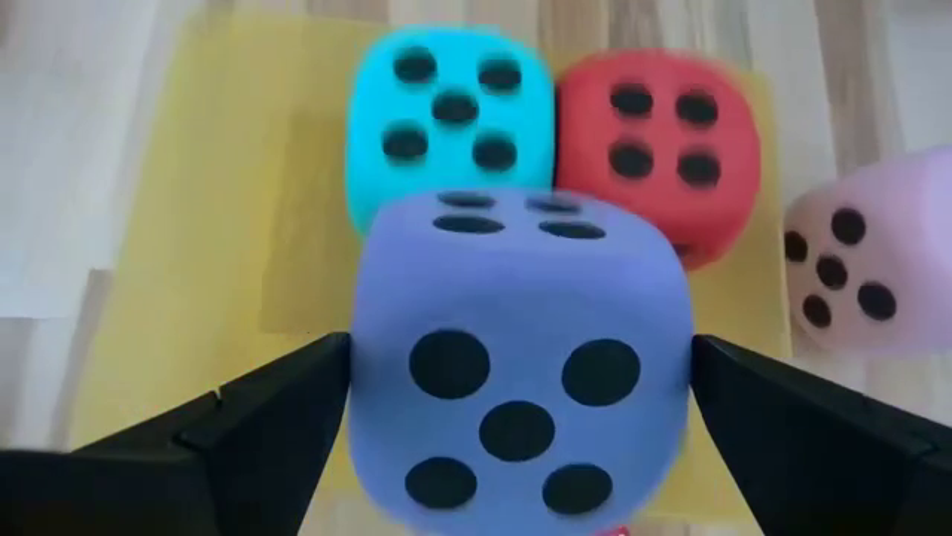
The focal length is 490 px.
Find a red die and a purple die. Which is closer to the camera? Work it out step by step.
Red die: pixel (659, 140), depth ≈ 18.3 cm
Purple die: pixel (521, 329), depth ≈ 9.9 cm
Comparison: 9.9 < 18.3
Closer: purple die
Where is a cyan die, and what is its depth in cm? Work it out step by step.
Pixel: (451, 113)
Opposite edges: (347, 130), (554, 130)
Apparent span = 554 - 347 = 207 px
Real span ≈ 7.8 cm
Distance from the camera = focal length × real span / apparent span = 490 × 7.8 / 207 = 18.5 cm
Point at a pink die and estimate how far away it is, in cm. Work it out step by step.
Pixel: (867, 228)
Opposite edges: (867, 167), (867, 353)
Apparent span = 353 - 167 = 186 px
Real span ≈ 7.8 cm
Distance from the camera = focal length × real span / apparent span = 490 × 7.8 / 186 = 20.5 cm
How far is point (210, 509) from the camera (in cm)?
6.0
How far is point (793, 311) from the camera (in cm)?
23.7
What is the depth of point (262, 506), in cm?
7.2
